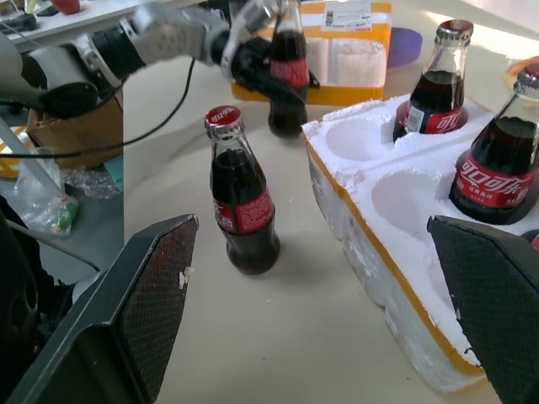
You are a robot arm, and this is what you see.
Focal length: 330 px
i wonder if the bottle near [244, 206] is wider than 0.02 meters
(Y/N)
Y

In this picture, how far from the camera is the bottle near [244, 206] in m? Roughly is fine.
0.27

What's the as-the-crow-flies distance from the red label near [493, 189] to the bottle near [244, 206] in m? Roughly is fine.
0.19

